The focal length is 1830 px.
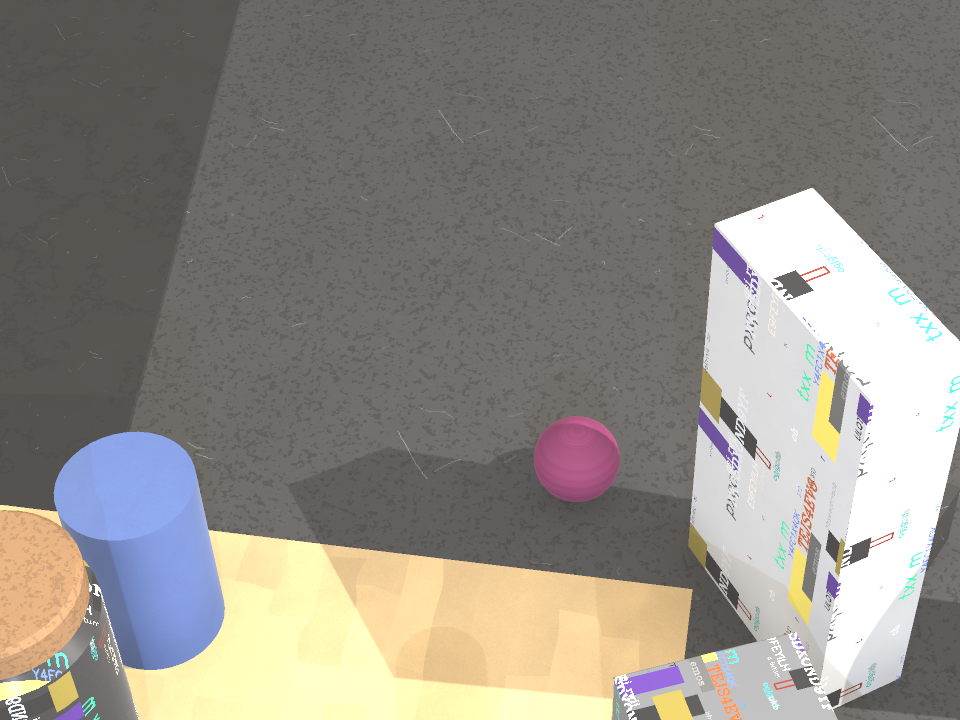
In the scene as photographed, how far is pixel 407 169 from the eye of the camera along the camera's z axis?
3.101 feet

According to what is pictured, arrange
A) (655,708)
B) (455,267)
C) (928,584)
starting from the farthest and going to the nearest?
(455,267), (928,584), (655,708)

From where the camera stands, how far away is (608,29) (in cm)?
102.3

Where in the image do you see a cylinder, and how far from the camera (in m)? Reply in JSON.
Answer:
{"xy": [144, 545], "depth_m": 0.680}

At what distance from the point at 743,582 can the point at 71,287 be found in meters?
1.462

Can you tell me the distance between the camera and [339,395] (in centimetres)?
83.7

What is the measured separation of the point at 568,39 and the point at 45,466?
1036mm

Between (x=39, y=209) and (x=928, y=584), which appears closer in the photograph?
(x=928, y=584)

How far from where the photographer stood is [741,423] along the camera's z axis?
0.676 m

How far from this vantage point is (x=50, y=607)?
1.925 feet

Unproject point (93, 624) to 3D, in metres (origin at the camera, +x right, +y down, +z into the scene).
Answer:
(-0.128, 0.087, 0.605)

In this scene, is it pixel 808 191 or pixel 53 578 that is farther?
pixel 808 191

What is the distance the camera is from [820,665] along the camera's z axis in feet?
2.250

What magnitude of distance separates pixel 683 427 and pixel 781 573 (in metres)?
0.138

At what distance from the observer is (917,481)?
2.051 ft

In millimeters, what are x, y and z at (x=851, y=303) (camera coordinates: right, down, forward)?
(123, -19, 608)

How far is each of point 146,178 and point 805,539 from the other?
1642 millimetres

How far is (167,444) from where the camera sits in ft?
2.318
